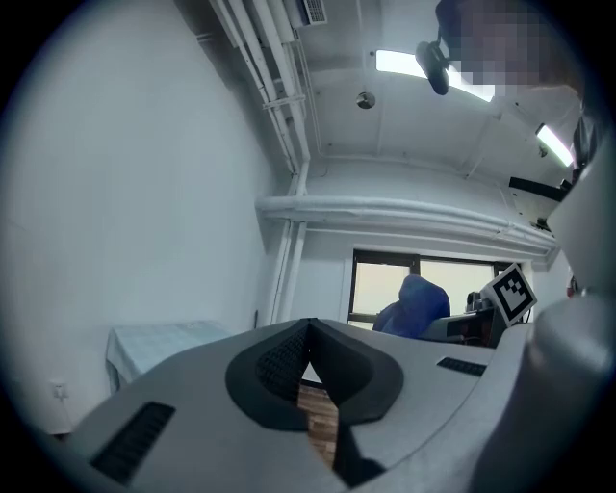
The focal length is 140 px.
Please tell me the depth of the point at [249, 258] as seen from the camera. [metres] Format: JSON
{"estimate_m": 1.57}
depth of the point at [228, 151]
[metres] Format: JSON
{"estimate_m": 1.05}
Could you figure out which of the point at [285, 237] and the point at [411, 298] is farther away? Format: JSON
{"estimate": "point at [285, 237]"}
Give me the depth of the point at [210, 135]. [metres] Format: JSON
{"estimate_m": 0.83}
